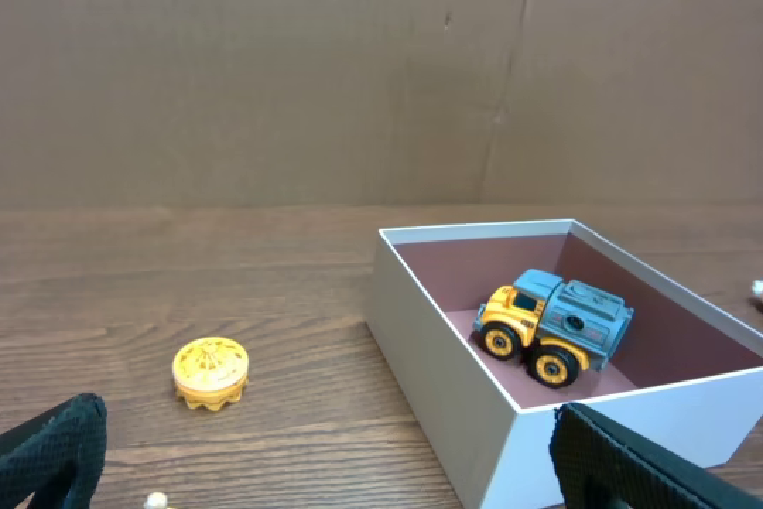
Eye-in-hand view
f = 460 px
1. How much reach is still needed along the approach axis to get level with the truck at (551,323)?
Roughly 217 mm ahead of the tips.
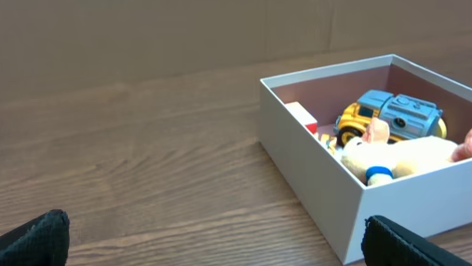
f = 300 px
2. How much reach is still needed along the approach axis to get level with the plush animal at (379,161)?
Roughly 177 mm ahead of the tips.
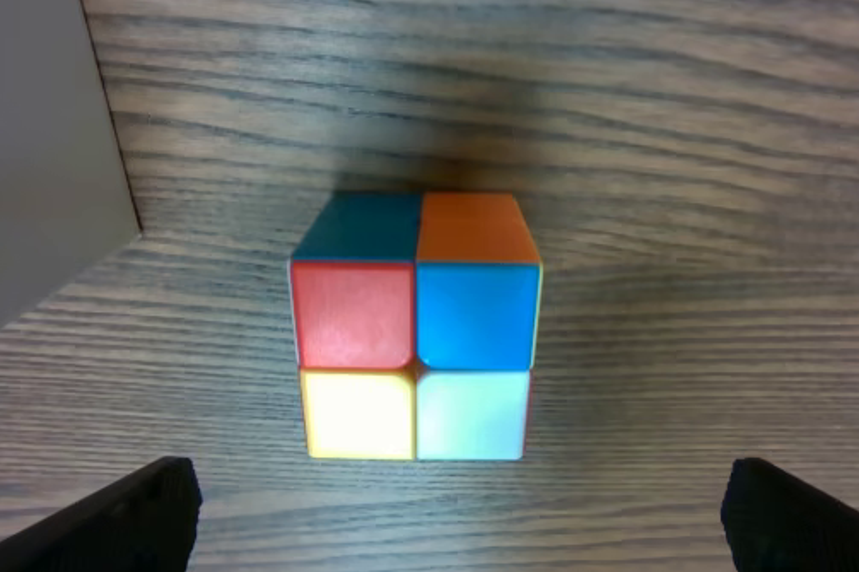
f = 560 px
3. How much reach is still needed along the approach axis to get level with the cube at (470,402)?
Roughly 27 mm ahead of the tips.
